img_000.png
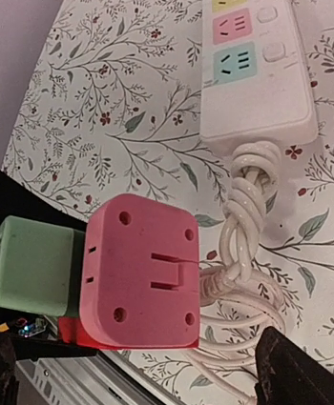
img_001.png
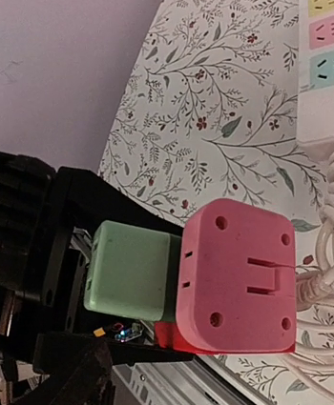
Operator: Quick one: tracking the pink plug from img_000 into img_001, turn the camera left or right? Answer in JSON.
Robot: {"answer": "right"}
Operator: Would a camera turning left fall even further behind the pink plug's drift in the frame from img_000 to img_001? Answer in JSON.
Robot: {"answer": "yes"}
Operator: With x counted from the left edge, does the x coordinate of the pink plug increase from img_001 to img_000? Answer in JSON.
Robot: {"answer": "no"}
